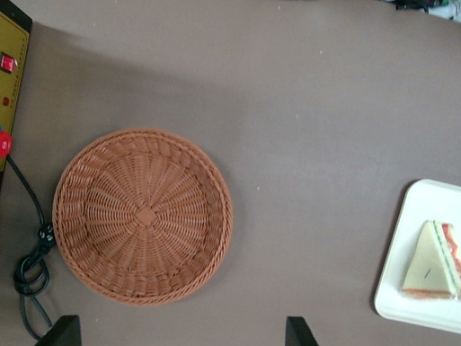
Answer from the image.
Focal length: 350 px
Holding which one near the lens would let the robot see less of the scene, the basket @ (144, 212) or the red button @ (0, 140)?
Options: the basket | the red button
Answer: the basket
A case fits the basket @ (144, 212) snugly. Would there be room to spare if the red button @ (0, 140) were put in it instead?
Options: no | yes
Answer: yes
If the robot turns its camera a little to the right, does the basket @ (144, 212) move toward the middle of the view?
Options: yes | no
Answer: no
